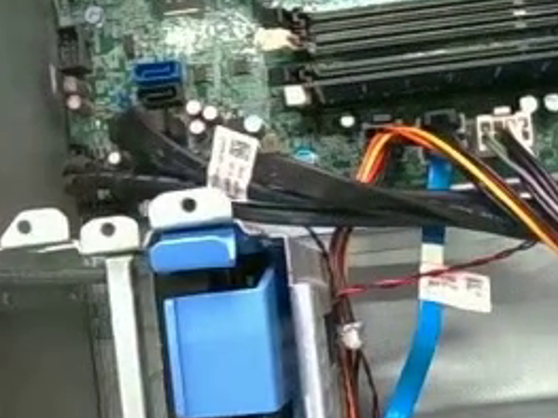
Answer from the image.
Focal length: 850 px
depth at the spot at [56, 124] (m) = 0.32
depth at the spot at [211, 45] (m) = 0.33
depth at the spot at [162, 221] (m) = 0.18
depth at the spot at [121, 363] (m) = 0.18
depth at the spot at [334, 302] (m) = 0.25
